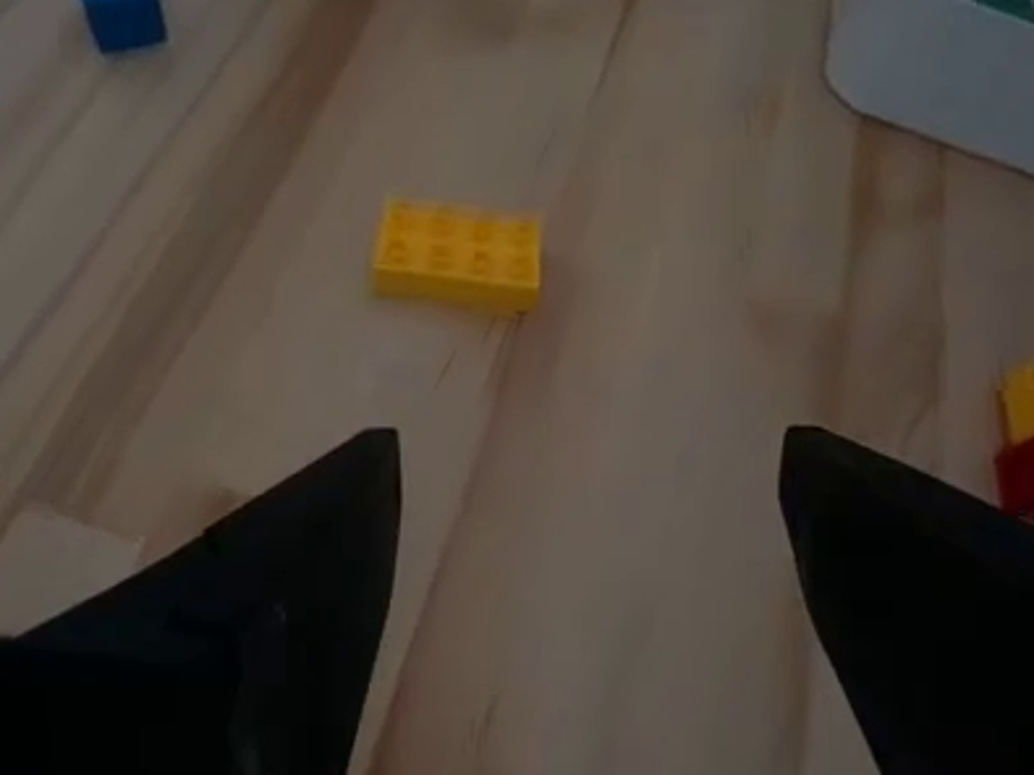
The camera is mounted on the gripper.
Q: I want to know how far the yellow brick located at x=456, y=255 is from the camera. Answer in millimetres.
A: About 328 millimetres from the camera.
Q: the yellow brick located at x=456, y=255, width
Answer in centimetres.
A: I'd estimate 4.0 centimetres.
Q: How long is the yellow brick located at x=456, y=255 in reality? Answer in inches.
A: Looks like 2.5 inches.
